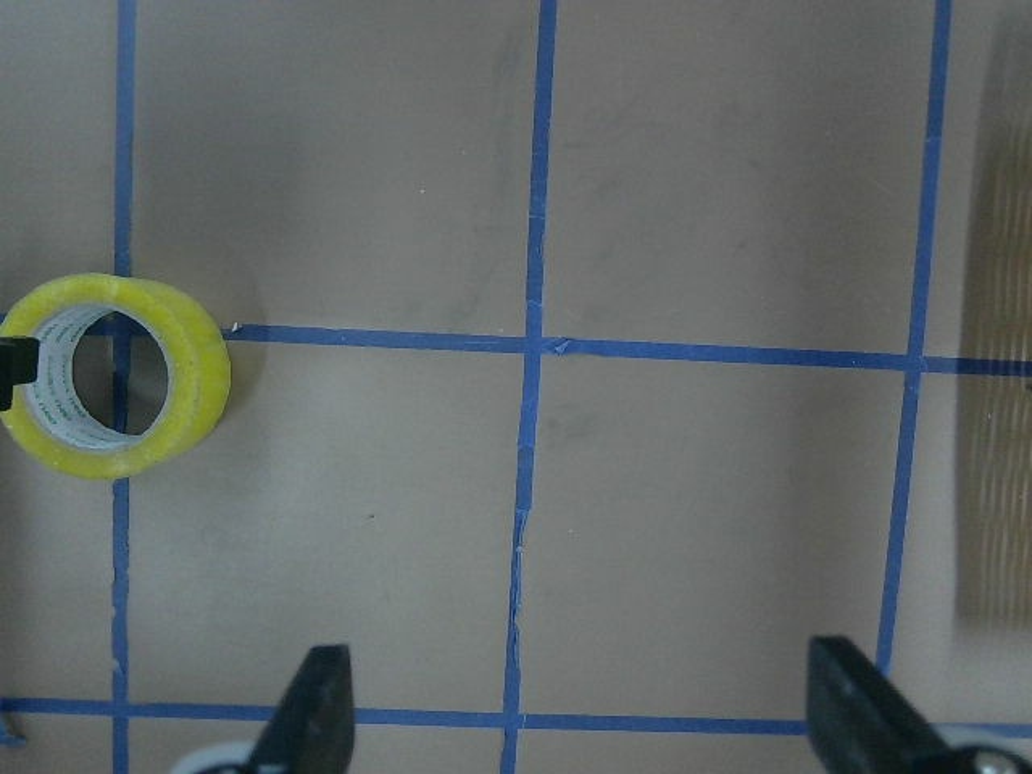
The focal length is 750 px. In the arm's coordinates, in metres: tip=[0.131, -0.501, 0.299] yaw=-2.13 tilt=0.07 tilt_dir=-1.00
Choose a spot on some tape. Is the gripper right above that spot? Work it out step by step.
Tape: at (49, 420)
Going straight down, the gripper lands at: (527, 466)
Gap right in the picture ≈ -0.264 m
Gap up in the picture ≈ 0.038 m
Picture right, in the arm's axes = (cos(yaw), sin(yaw)) = (cos(-2.13), sin(-2.13)) = (-0.531, -0.848)
Picture up, in the arm's axes = (-sin(yaw), cos(yaw)) = (0.848, -0.531)
Move = gap right × picture right + gap up × picture up = -0.264 × (-0.531, -0.848) + 0.038 × (0.848, -0.531) = (0.172, 0.204) m
Target = tip + move = (0.131, -0.501) + (0.172, 0.204) = (0.303, -0.297) m
Length of the move = √(0.172² + 0.204²) = 0.267 m
Lined up (within 0.02 m)? 0.267 ≥ 0.02, so no
